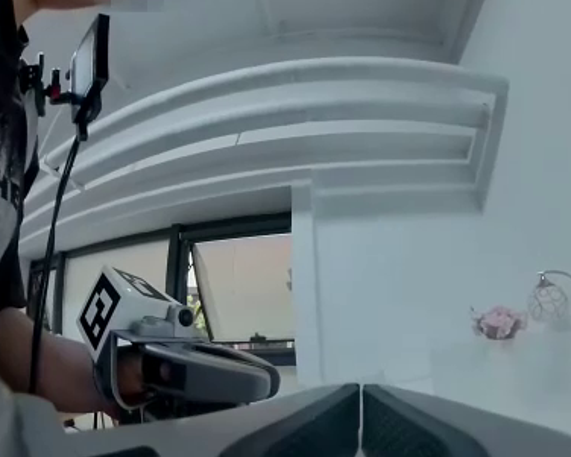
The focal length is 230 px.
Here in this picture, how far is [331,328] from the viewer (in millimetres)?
964

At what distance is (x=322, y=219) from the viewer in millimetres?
1183

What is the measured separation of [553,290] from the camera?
0.352 metres

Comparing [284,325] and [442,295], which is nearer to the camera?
[442,295]

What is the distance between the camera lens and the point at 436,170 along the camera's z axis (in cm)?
112.4

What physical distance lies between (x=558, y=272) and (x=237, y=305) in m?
1.798

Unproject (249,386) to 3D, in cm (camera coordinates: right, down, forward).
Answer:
(-3.1, 10.8, 14.2)

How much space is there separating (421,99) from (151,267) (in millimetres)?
2043

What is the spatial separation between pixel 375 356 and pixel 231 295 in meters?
1.134

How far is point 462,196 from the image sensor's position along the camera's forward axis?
102.3 cm

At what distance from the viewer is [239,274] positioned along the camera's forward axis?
5.446ft

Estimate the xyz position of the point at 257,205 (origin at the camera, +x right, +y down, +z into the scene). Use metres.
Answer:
(-0.172, -0.139, 1.469)

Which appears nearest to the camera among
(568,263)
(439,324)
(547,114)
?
(568,263)

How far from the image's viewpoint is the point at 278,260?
1.572 meters

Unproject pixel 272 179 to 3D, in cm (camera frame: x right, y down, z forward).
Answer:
(-7.4, -26.5, 130.6)

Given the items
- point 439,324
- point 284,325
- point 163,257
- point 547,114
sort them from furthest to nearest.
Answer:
point 163,257 > point 284,325 > point 439,324 > point 547,114

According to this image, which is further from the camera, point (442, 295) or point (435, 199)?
point (435, 199)

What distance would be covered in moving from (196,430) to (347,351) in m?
1.024

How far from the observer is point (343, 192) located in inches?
47.75

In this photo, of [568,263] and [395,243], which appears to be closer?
[568,263]

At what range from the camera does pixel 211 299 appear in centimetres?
172.4

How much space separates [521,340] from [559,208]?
541 millimetres

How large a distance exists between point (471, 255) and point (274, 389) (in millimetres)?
1191
